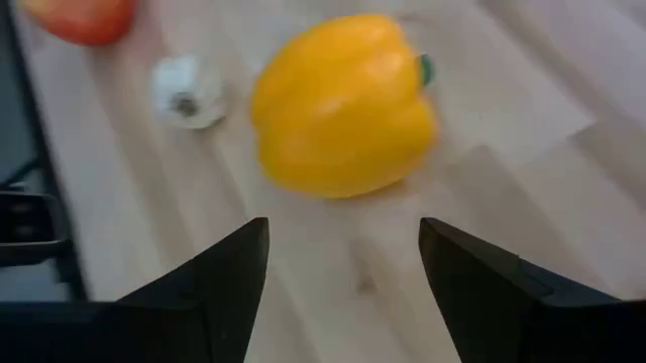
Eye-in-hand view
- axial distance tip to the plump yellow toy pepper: 0.029 metres
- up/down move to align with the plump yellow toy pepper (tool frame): up: 0.034 metres
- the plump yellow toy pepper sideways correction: left: 0.002 metres
